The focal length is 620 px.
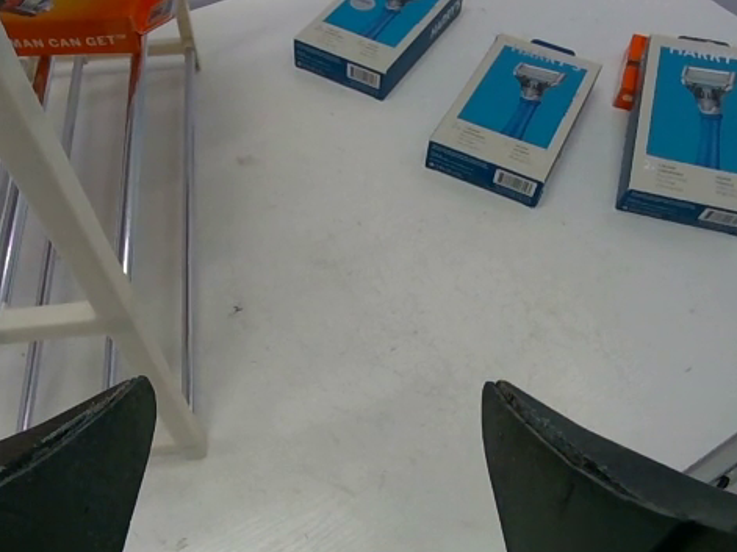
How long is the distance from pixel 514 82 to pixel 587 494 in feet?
1.974

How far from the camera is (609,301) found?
522mm

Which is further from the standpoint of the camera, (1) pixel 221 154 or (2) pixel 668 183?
(1) pixel 221 154

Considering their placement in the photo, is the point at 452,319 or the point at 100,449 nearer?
the point at 100,449

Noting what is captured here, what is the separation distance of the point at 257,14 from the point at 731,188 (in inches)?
21.13

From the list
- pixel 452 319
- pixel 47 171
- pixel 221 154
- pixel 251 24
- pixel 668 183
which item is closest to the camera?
pixel 47 171

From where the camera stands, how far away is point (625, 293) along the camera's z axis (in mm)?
527

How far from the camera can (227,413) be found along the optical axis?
0.450m

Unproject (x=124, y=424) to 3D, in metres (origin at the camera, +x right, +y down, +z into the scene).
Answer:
(-0.051, 0.031, 0.124)

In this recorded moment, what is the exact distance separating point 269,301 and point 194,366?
82mm

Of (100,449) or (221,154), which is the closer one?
(100,449)

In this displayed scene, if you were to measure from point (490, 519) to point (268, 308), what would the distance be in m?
0.236

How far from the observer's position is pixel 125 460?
12.4 centimetres

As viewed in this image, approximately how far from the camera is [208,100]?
64.9 cm

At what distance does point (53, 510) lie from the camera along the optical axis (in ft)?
0.305

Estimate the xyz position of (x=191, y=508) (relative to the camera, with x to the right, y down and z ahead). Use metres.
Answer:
(-0.122, 0.160, 0.407)

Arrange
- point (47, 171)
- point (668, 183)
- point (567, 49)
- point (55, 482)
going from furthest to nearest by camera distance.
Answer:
1. point (567, 49)
2. point (668, 183)
3. point (47, 171)
4. point (55, 482)

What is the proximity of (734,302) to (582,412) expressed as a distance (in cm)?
17.8

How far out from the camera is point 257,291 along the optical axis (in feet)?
1.686

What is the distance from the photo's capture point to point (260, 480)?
421mm

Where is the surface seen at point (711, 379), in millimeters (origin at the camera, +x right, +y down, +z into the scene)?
(267, 81, 484)

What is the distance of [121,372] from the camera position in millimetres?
463

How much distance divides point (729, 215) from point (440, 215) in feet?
0.811
